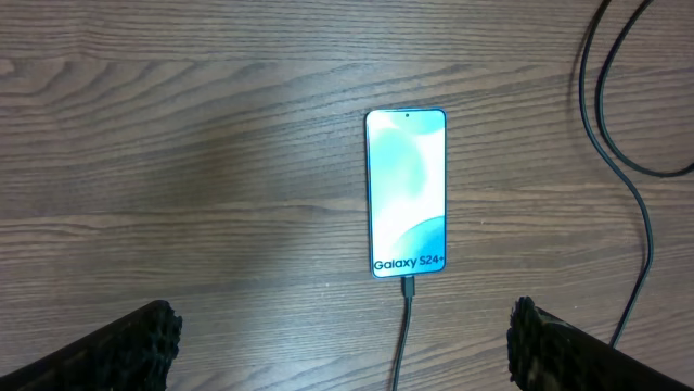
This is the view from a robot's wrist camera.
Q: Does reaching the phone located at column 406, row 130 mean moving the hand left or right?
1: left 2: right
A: 2
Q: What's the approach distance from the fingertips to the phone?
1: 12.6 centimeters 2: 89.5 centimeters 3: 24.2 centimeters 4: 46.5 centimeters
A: 3
